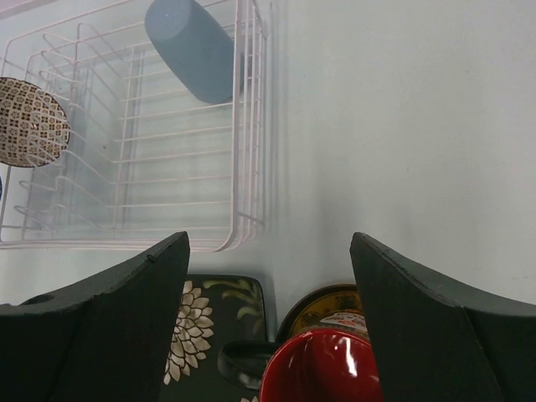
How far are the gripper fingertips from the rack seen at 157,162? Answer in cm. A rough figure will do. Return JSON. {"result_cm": 33}
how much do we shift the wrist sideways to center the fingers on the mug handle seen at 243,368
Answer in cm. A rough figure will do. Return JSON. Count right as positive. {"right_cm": -2}
